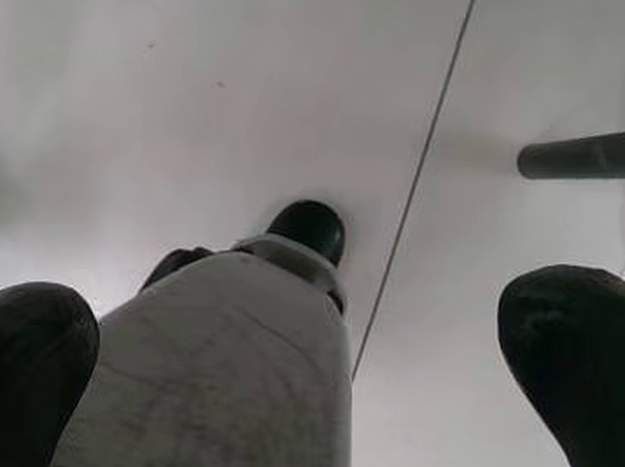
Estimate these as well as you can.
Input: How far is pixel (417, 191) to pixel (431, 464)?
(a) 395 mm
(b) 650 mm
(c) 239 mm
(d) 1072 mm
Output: c
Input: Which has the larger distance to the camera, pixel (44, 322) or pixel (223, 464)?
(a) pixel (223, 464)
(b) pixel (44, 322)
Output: a
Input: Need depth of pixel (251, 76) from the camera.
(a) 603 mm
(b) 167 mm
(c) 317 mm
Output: a
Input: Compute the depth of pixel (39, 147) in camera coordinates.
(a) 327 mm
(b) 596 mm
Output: b
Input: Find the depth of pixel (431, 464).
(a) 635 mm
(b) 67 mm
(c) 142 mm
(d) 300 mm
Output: a
